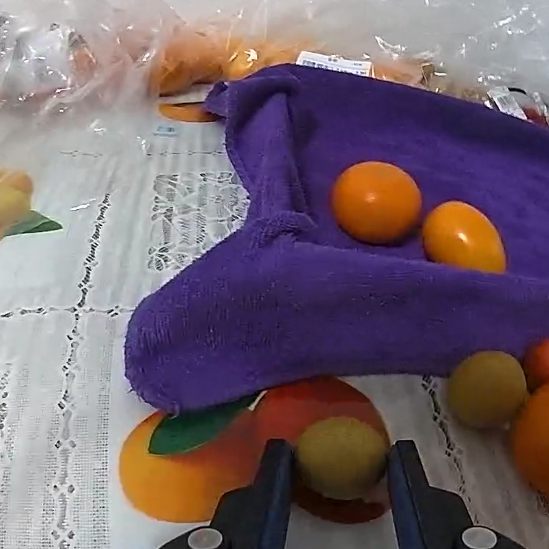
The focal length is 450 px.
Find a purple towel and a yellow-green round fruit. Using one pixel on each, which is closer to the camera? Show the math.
Purple towel: at (408, 313), depth ~ 14.6 cm
Yellow-green round fruit: at (340, 453), depth ~ 11.3 cm
Comparison: 11.3 < 14.6
Closer to the camera: yellow-green round fruit
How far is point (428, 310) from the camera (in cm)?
14.7
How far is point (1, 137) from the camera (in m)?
0.177
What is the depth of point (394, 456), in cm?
11.0
